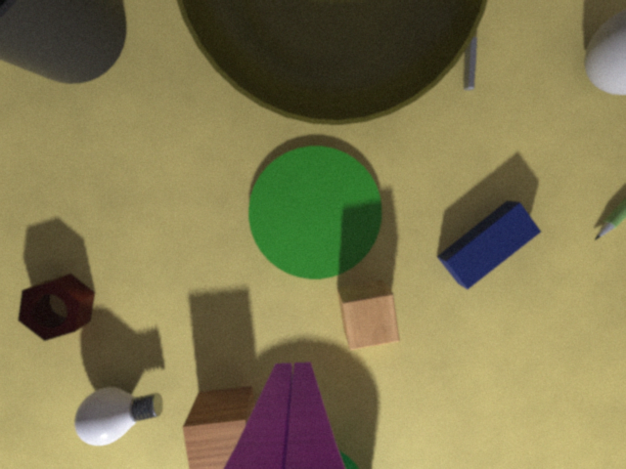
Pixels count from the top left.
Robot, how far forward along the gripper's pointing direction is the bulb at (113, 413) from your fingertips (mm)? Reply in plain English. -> It's 93 mm.
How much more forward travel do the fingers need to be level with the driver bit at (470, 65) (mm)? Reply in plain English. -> 129 mm along the approach axis.
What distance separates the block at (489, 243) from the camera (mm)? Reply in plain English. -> Estimated at 268 mm.
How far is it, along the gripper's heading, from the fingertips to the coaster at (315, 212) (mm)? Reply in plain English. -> Roughly 127 mm ahead of the tips.
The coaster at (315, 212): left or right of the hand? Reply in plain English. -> From what I can see, right.
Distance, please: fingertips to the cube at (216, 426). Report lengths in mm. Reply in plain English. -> Estimated at 131 mm.
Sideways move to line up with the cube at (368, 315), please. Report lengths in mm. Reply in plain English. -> Probably 46 mm to the right.
